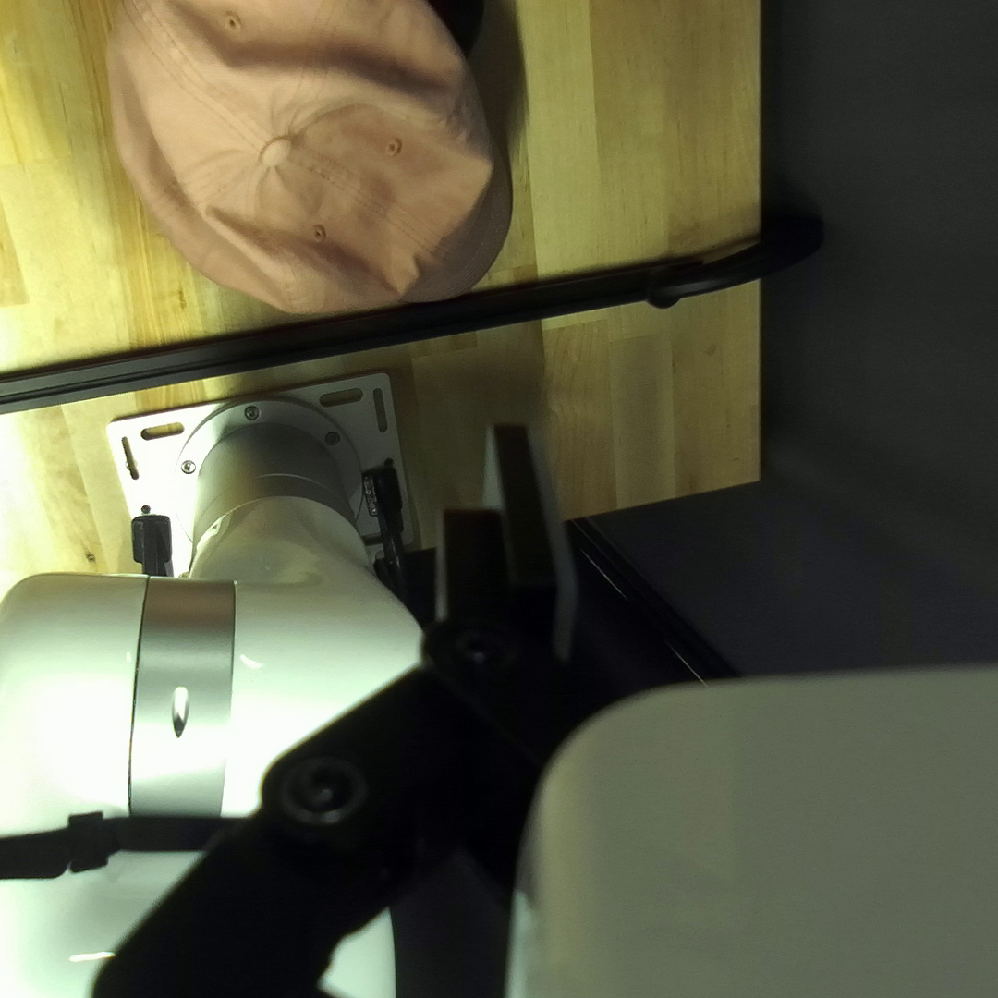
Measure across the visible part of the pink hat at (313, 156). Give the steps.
True size ≈ 19.1 cm
Edges: (120, 156), (501, 156)
Size in pixels = 501 - 120 = 381 px
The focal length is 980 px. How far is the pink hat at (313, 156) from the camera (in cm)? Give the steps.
Distance = focal length · true size / size in pixels = 980 · 19.1 / 381 = 49.1 cm
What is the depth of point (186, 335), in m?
0.630
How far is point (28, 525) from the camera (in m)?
0.659
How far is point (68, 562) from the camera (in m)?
0.674
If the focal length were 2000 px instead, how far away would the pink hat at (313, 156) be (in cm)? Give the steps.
Distance = focal length · true size / size in pixels = 2000 · 19.1 / 381 = 100.3 cm
